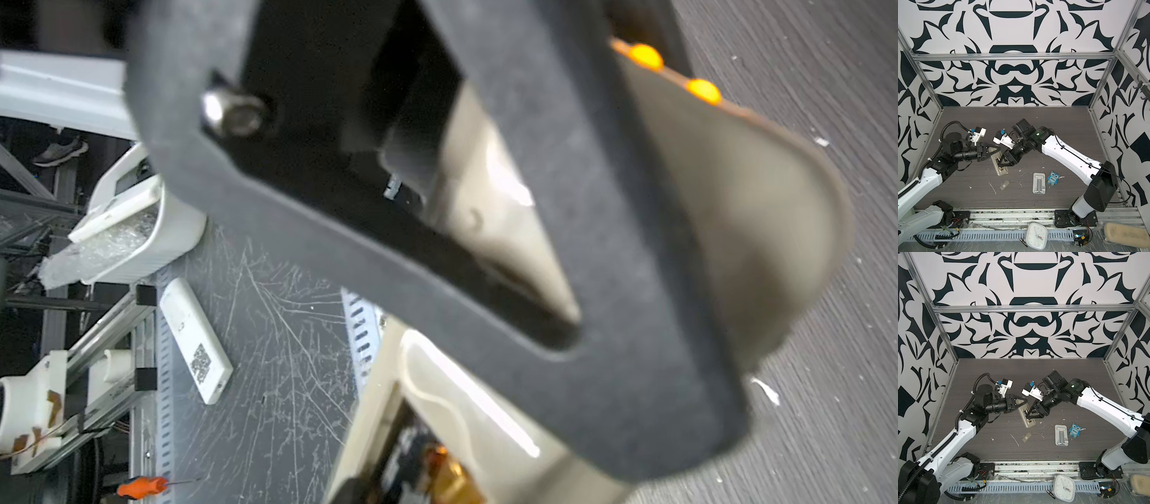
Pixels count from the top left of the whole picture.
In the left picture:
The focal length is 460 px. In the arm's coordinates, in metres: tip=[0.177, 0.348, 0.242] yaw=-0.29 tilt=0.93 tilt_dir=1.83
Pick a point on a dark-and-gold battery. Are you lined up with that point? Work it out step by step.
Dark-and-gold battery: pixel (421, 492)
Where the gripper would land if lowered vertically: (467, 501)
Gap right in the picture ~ -0.001 m
Gap up in the picture ~ 0.003 m
Picture right, in the arm's axes = (cos(yaw), sin(yaw)) = (cos(-0.29), sin(-0.29)) = (0.958, -0.286)
Picture up, in the arm's axes = (-sin(yaw), cos(yaw)) = (0.286, 0.958)
Move = gap right * picture right + gap up * picture up = -0.001 * (0.958, -0.286) + 0.003 * (0.286, 0.958) = (0.000, 0.003) m
New position = tip + move = (0.177, 0.348) + (0.000, 0.003) = (0.177, 0.351) m
Length of the move = sqrt(0.000**2 + 0.003**2) = 0.003 m
Lined up (within 0.02 m)? 0.003 < 0.02, so yes
